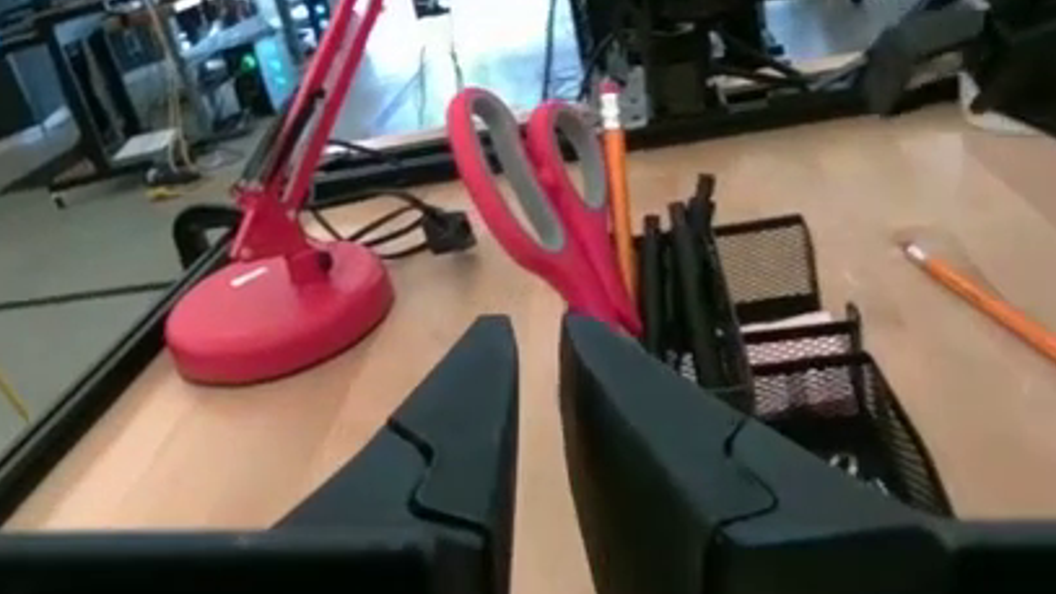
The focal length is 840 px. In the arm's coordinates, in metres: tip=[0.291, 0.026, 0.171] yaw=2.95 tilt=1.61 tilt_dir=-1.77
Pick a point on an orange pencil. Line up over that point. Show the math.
Orange pencil: at (966, 289)
Spot straight below the gripper: below the image
Error right in the image ≈ 0.205 m
Error up in the image ≈ 0.268 m
Image right, in the arm's axes = (cos(yaw), sin(yaw)) = (cos(2.95), sin(2.95)) = (-0.982, 0.190)
Image up, in the arm's axes = (-sin(yaw), cos(yaw)) = (-0.190, -0.982)
Move = error right × image right + error up × image up = 0.205 × (-0.982, 0.190) + 0.268 × (-0.190, -0.982) = (-0.252, -0.224) m
New position = tip + move = (0.291, 0.026) + (-0.252, -0.224) = (0.039, -0.198) m
Distance to move = √((-0.252)² + (-0.224)²) = 0.337 m
Lined up already (within 0.02 m)? 0.337 ≥ 0.02, so no
